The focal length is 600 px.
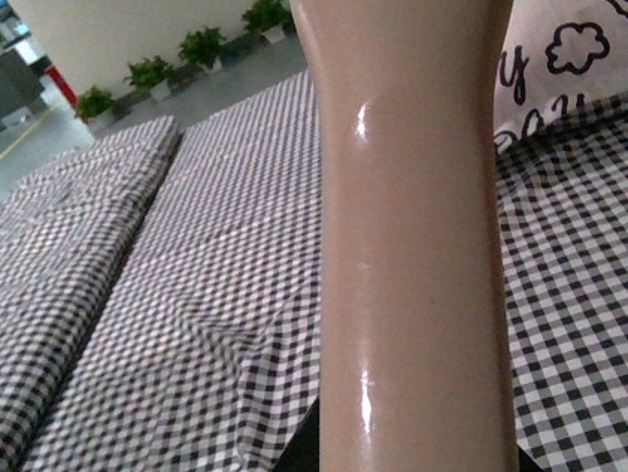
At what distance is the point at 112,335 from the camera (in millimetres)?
942

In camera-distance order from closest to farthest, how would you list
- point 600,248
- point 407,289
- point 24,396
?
point 407,289 < point 600,248 < point 24,396

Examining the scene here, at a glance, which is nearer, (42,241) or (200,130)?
(42,241)

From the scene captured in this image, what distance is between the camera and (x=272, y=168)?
1220mm

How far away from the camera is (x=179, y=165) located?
151.8cm

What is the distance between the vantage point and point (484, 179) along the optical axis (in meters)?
0.077

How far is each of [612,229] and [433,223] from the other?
2.005 ft

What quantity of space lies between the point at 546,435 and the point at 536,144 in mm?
468

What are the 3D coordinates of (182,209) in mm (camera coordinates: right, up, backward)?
(-270, 53, -1249)

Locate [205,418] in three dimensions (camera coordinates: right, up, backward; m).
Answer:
(-0.125, -0.210, -0.677)

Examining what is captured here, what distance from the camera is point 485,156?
7.9cm

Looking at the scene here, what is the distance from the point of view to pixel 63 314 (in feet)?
3.141

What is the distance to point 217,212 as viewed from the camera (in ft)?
3.796

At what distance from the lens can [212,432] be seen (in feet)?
2.140

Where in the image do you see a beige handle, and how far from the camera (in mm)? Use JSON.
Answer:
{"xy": [416, 280], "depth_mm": 71}

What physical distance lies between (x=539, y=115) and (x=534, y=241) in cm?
17.1

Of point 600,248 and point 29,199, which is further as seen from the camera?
point 29,199

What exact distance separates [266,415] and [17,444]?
0.375m
